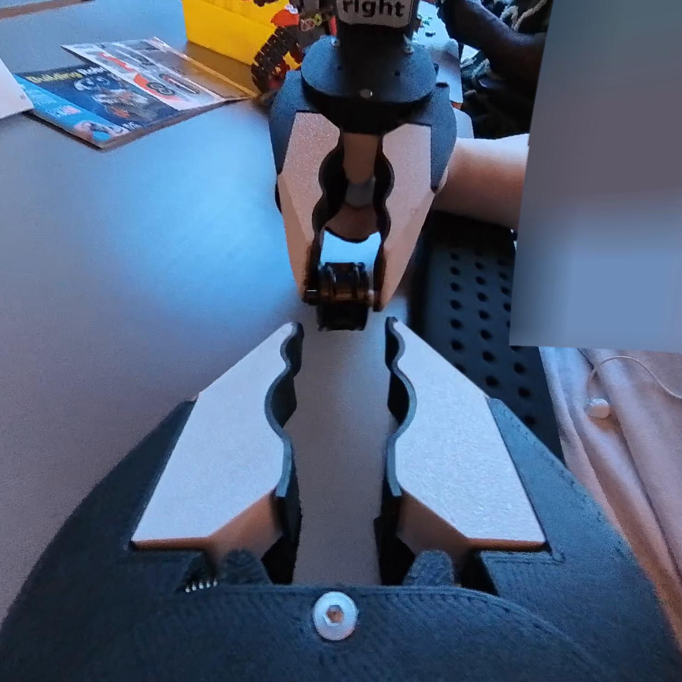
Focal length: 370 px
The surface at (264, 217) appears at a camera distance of 12.7 inches.
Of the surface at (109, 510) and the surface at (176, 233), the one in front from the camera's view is the surface at (109, 510).
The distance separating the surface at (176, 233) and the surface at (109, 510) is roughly 10.0 inches.
